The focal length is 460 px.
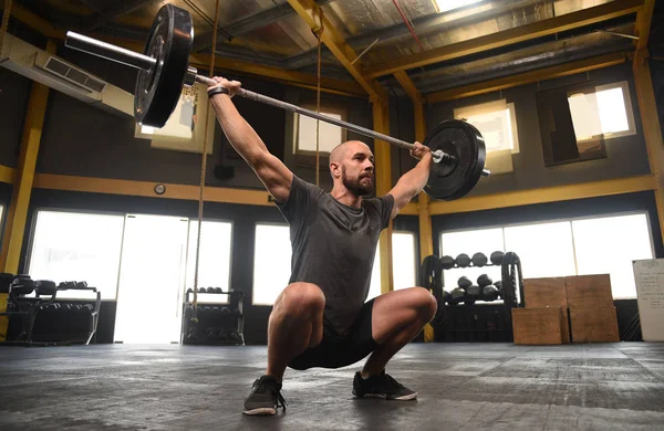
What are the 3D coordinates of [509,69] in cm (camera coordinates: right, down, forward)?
(295, -244, 761)

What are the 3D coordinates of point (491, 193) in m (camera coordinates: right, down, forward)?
(2.59, -0.35, 7.40)

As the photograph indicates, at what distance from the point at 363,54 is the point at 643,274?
190 inches

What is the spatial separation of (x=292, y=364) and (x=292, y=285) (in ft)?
0.96

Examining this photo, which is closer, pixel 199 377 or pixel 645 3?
pixel 199 377

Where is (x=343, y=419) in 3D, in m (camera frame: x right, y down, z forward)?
(0.03, 0.47, 1.06)

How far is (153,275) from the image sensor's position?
6.54m

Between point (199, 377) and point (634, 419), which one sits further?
point (199, 377)

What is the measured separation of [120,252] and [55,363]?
388 cm

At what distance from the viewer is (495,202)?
726 cm

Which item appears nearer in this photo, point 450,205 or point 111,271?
point 111,271

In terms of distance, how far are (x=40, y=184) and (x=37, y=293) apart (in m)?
1.65

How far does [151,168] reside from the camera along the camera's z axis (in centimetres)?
668

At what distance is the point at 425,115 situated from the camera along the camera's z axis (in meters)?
8.40

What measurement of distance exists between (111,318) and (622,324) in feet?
23.2

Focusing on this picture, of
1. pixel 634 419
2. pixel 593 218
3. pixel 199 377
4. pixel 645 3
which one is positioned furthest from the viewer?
pixel 593 218

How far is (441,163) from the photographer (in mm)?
2406

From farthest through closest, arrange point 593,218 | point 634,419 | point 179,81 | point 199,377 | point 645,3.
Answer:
point 593,218, point 645,3, point 199,377, point 179,81, point 634,419

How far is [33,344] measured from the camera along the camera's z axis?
5.07 m

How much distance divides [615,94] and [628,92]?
0.16m

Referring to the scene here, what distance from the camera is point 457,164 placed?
2.34 metres

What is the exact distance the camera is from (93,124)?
21.5ft

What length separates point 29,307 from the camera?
214 inches
